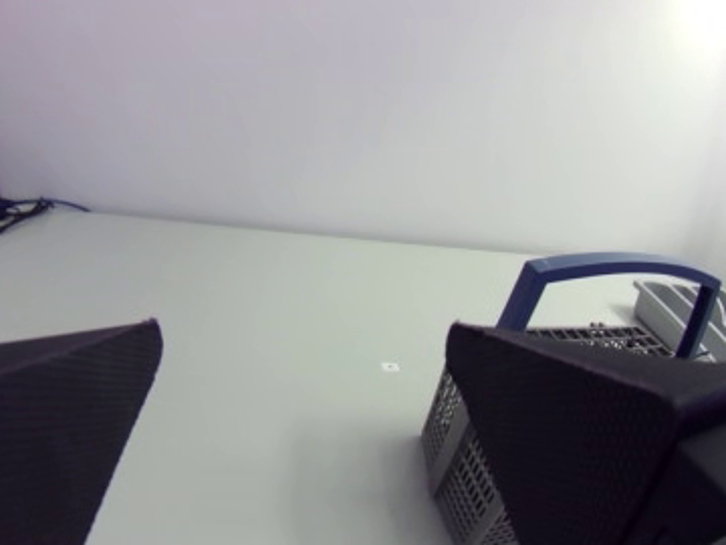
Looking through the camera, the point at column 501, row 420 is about 3.4 in away.
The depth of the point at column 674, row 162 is 35.6 in.
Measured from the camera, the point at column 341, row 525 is 12.0 in away.
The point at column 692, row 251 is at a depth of 40.9 in.
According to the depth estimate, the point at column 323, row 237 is 32.1 in from the camera.
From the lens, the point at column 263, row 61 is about 26.8 in away.
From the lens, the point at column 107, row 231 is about 26.4 in away.
